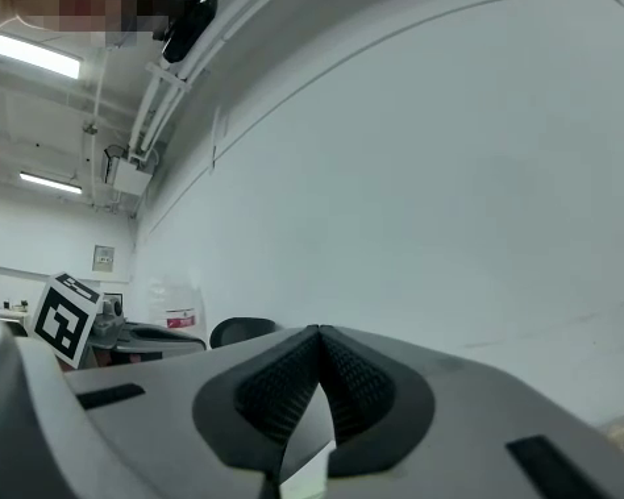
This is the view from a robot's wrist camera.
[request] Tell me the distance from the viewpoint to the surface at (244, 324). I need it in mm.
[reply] 767 mm from the camera.
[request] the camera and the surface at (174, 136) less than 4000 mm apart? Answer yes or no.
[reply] Yes
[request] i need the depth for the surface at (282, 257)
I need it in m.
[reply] 0.748 m.
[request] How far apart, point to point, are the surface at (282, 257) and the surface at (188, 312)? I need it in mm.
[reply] 813 mm
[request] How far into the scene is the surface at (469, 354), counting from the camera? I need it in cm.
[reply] That's 35.7 cm.
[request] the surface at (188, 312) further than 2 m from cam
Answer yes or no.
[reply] No
